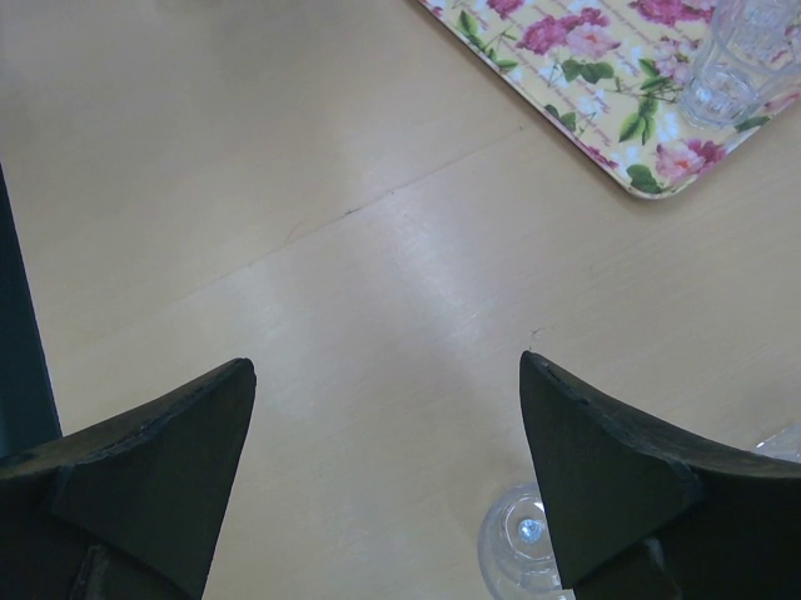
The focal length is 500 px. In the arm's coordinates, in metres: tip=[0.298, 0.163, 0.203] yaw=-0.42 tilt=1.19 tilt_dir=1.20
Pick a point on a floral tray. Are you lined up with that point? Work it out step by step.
Floral tray: at (602, 65)
Spot straight below the gripper: (430, 417)
Offset right in the image ≈ 0.134 m
Offset up in the image ≈ 0.247 m
Image right, in the arm's axes = (cos(yaw), sin(yaw)) = (cos(-0.42), sin(-0.42)) = (0.913, -0.408)
Image up, in the arm's axes = (-sin(yaw), cos(yaw)) = (0.408, 0.913)
Move = offset right · image right + offset up · image up = 0.134 · (0.913, -0.408) + 0.247 · (0.408, 0.913) = (0.223, 0.171) m
New position = tip + move = (0.298, 0.163) + (0.223, 0.171) = (0.521, 0.334) m
Distance to move = √(0.223² + 0.171²) = 0.281 m
Lined up (within 0.02 m)? 0.281 ≥ 0.02, so no
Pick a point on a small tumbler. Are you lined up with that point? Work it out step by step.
Small tumbler: at (746, 63)
Spot straight below the gripper: (430, 417)
Offset right in the image ≈ 0.230 m
Offset up in the image ≈ 0.236 m
Image right, in the arm's axes = (cos(yaw), sin(yaw)) = (cos(-0.42), sin(-0.42)) = (0.913, -0.408)
Image up, in the arm's axes = (-sin(yaw), cos(yaw)) = (0.408, 0.913)
Move = offset right · image right + offset up · image up = 0.230 · (0.913, -0.408) + 0.236 · (0.408, 0.913) = (0.306, 0.122) m
New position = tip + move = (0.298, 0.163) + (0.306, 0.122) = (0.604, 0.285) m
Distance to move = √(0.306² + 0.122²) = 0.329 m
Lined up (within 0.02 m)? 0.329 ≥ 0.02, so no
